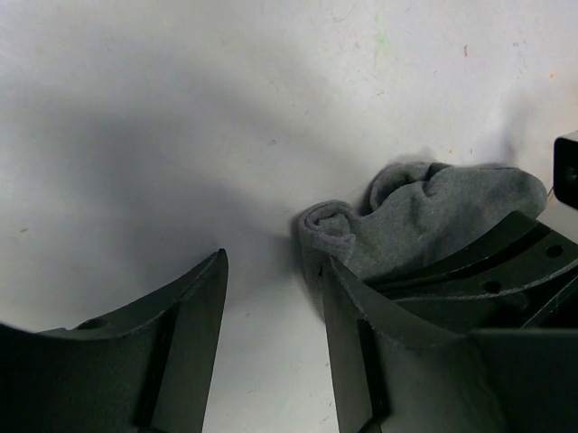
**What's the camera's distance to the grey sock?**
199 mm

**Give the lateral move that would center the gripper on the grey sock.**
right by 87 mm

